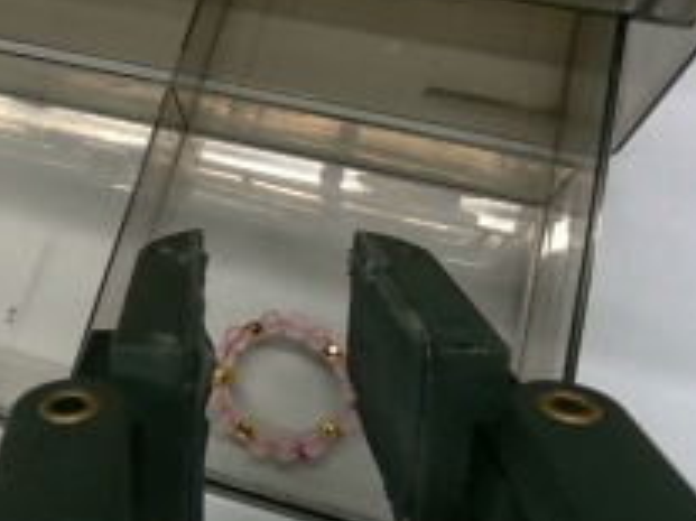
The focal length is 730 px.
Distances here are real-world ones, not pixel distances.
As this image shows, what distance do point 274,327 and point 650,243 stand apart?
2.83 inches

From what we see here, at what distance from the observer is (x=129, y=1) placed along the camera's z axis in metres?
0.159

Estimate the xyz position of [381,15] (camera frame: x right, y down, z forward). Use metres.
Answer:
(0.007, -0.053, 0.161)

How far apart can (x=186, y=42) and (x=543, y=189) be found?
8.0cm

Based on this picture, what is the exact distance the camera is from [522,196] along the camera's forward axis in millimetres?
148

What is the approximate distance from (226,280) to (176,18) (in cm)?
6.3

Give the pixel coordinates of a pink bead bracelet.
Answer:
[280,388]

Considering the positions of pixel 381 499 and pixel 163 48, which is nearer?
pixel 381 499

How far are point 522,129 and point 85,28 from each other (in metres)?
0.096

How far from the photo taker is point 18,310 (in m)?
0.135

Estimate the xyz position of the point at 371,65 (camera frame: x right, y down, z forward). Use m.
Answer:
(0.004, -0.041, 0.157)

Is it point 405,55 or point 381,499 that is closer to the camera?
point 381,499

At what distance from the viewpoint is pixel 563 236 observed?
0.475 feet

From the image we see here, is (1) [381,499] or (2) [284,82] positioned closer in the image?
(1) [381,499]

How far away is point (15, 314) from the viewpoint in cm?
13.5

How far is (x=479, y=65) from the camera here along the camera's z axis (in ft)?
0.517

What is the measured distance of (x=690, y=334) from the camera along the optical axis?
14.2cm

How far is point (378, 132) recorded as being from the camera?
0.497ft
